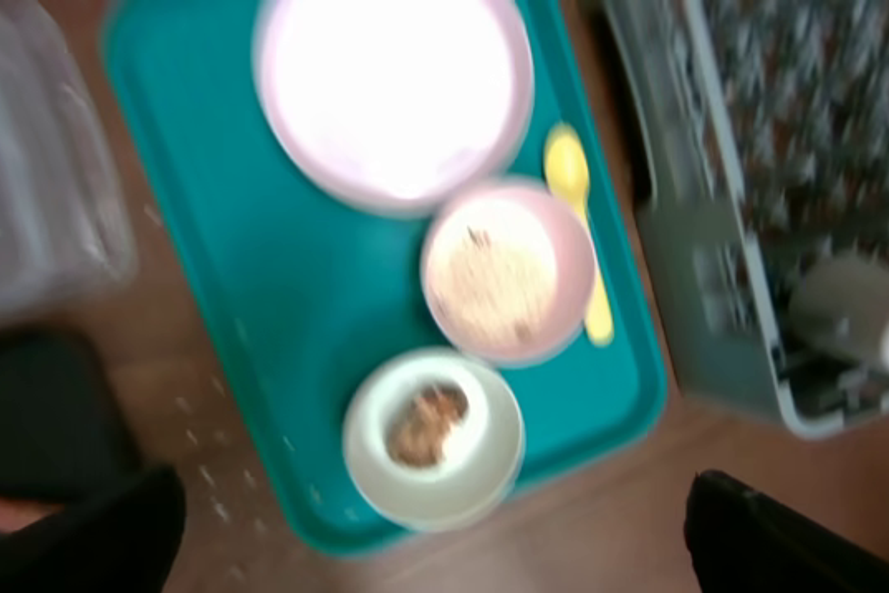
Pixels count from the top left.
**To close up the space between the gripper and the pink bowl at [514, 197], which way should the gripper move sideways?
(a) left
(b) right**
b

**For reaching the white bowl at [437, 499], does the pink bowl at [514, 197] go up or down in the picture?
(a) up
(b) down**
b

